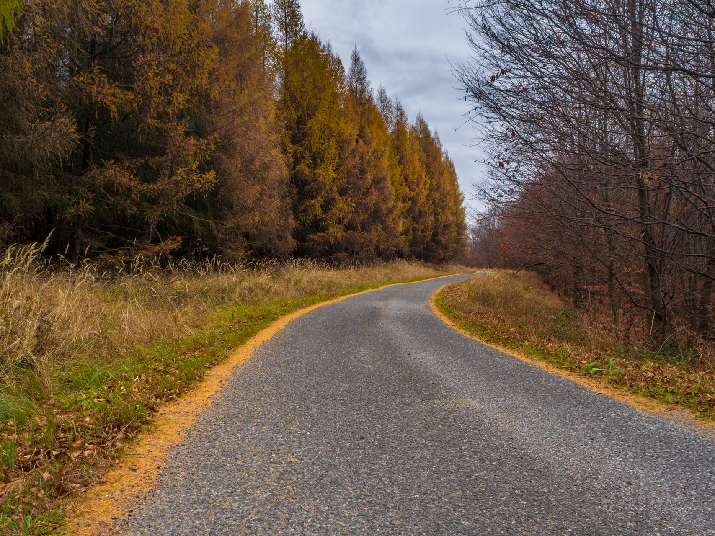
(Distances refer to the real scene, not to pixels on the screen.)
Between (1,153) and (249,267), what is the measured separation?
7.92 metres

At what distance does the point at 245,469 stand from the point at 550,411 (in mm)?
3043

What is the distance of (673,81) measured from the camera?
683 centimetres

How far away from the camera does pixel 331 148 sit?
20.9m

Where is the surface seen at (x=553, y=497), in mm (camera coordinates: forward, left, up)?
(2629, -1249, -1461)

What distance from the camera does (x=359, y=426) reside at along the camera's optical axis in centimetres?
380

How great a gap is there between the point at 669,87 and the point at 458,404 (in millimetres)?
5603

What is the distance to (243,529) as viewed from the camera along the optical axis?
2310 millimetres

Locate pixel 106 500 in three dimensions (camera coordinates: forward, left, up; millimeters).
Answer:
(2625, 1585, -1465)

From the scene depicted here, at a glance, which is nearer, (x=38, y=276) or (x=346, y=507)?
(x=346, y=507)

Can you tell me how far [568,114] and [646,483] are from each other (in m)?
5.23

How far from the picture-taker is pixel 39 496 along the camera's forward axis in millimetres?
2511

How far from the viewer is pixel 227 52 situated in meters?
13.4

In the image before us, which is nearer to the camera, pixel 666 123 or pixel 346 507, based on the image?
pixel 346 507

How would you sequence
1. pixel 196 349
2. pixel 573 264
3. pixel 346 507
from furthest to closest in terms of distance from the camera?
pixel 573 264 > pixel 196 349 > pixel 346 507

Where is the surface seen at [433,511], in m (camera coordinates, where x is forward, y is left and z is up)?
(2.48, -0.46, -1.46)

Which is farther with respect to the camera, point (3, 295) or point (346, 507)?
point (3, 295)

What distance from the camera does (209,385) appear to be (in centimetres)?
507

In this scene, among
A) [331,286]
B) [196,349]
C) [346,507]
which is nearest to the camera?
[346,507]

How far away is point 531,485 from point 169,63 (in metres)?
11.6

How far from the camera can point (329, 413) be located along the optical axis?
162 inches

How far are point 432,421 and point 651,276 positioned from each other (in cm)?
719

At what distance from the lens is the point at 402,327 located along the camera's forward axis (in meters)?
9.31
